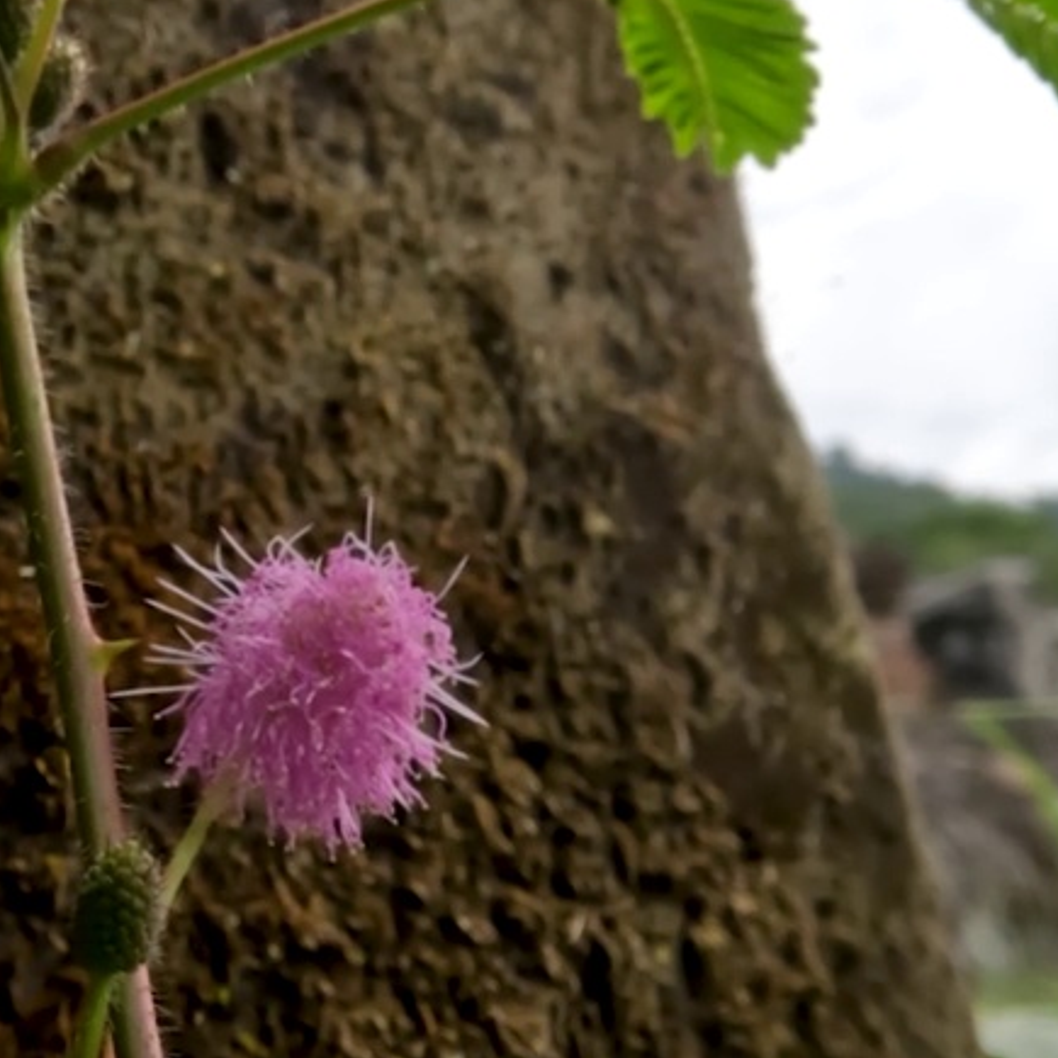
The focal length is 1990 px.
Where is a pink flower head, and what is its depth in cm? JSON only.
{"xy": [312, 687], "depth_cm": 10.5}
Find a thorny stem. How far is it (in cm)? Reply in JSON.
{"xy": [300, 42], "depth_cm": 11.0}
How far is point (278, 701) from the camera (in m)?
0.106
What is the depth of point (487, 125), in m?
0.171
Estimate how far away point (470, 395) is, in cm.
16.1
